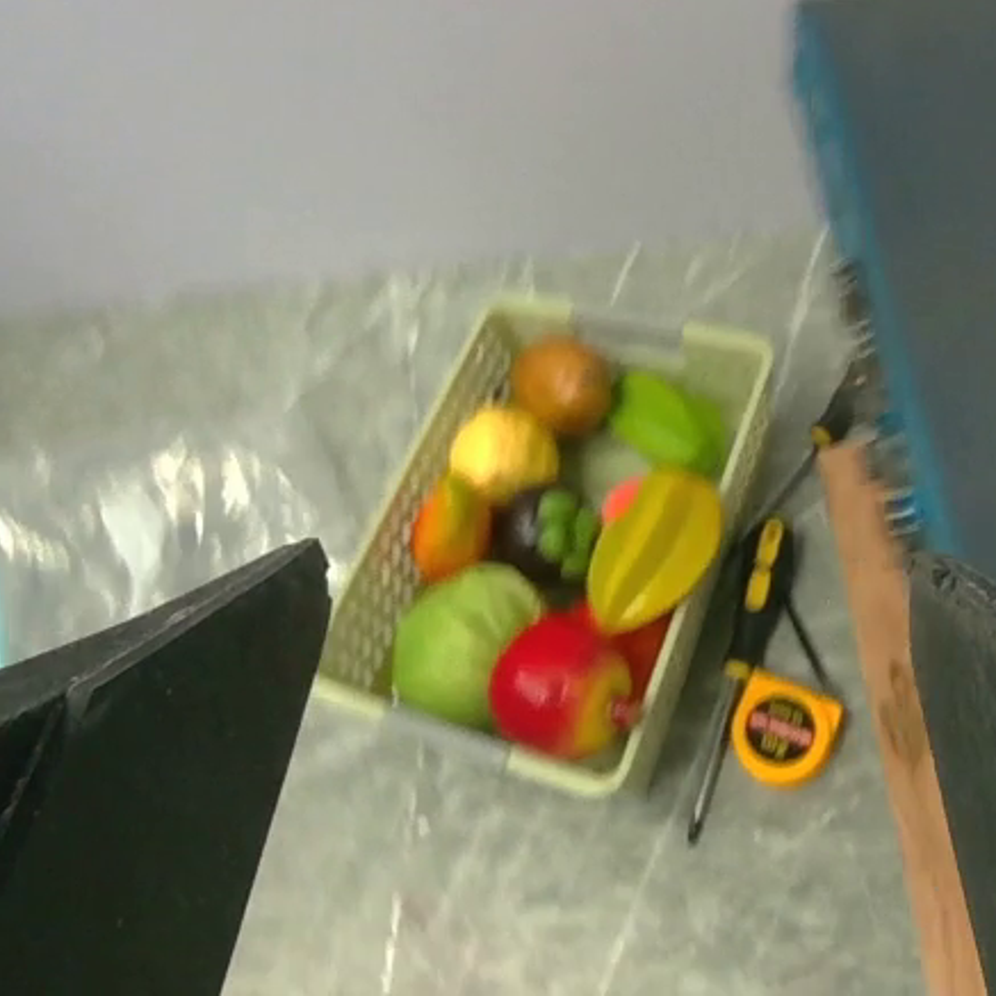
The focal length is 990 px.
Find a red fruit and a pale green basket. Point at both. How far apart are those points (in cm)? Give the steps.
Red fruit: pixel (559, 682), depth: about 49.8 cm
Pale green basket: pixel (719, 358), depth: about 64.1 cm
Gap across the image: about 19.7 cm
Depth gap = 64.1 - 49.8 = 14.3 cm
Total distance = sqrt(gap across the image^2 + depth gap^2) = sqrt(19.7^2 + 14.3^2) = 24.3 cm
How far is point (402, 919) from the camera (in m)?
0.570
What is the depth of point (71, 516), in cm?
77.1
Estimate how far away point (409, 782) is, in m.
0.610
